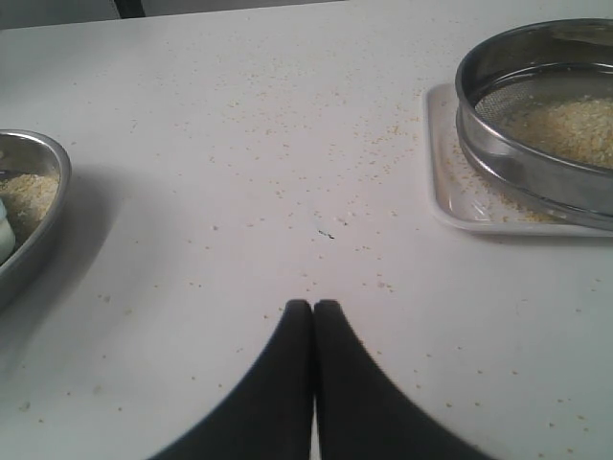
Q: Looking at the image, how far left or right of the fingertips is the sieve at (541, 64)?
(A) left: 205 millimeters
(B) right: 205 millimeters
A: B
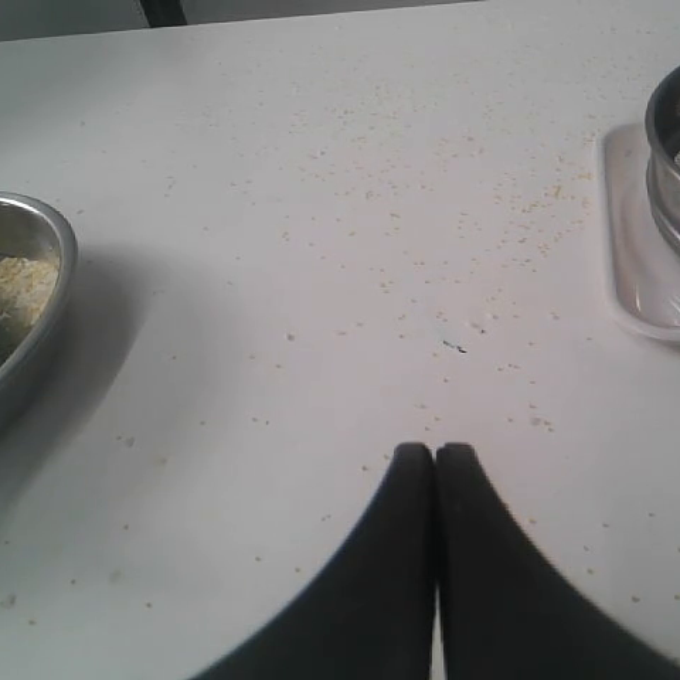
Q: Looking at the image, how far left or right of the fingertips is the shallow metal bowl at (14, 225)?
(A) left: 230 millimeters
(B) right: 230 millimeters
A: A
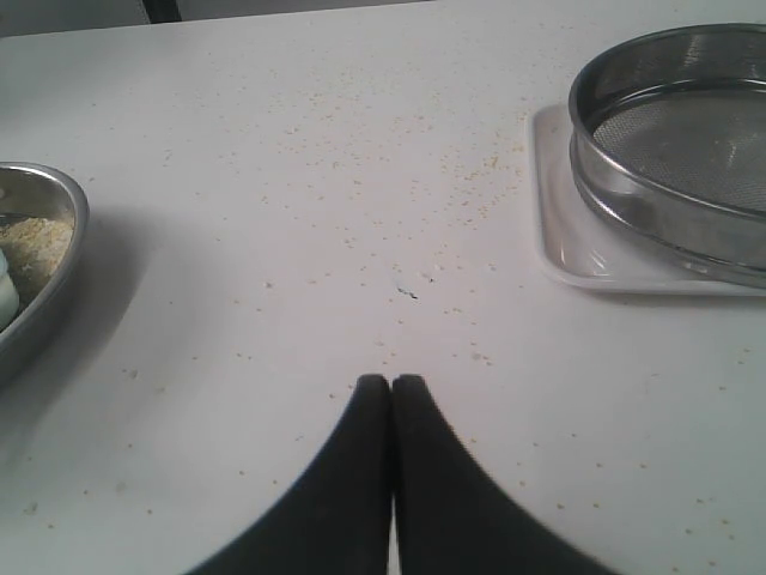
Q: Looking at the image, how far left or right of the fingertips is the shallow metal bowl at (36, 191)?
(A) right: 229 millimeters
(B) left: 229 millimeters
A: B
